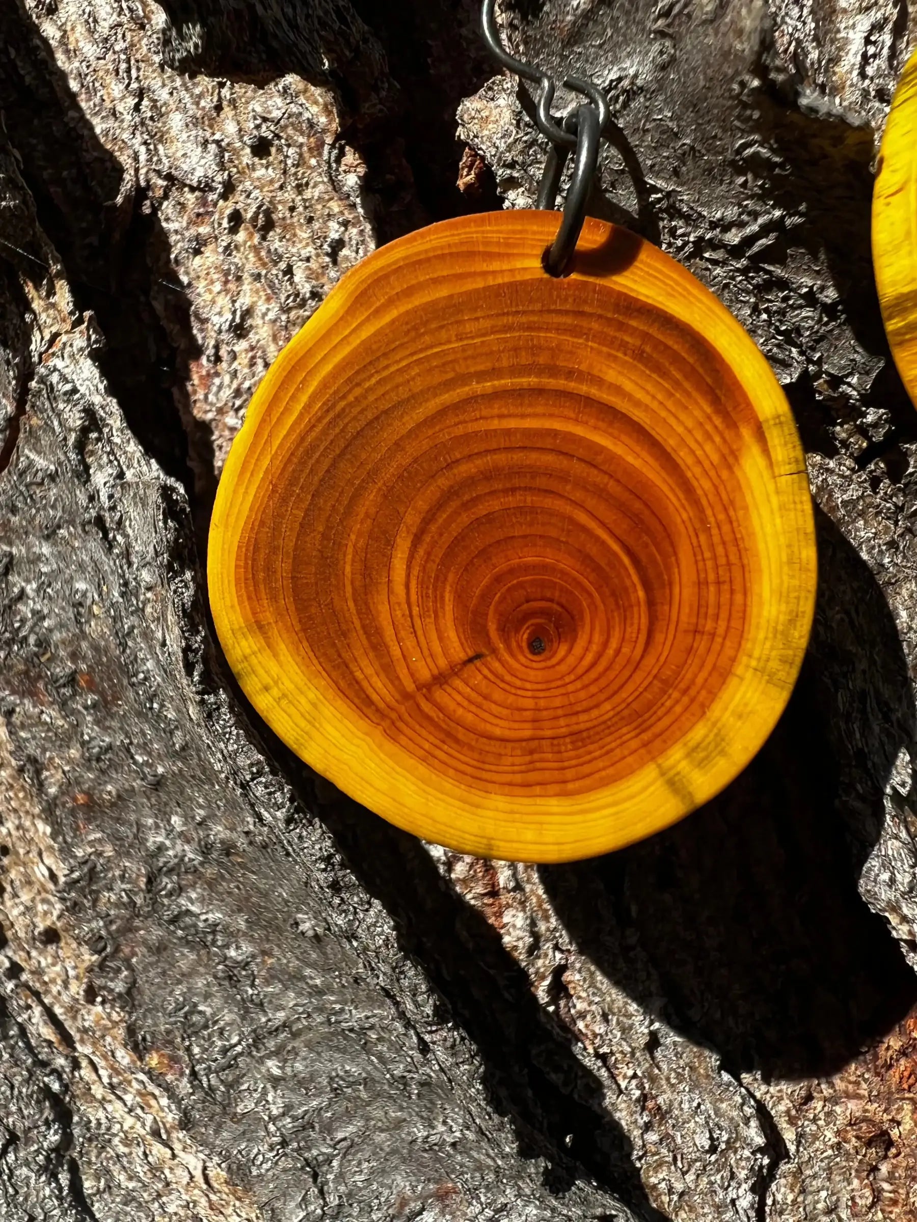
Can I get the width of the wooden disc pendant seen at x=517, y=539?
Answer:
Approximately 33 millimetres.
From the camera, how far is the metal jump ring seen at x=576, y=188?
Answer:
Close to 64 millimetres.
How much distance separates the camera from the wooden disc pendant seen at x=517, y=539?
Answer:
The depth is 67 millimetres.
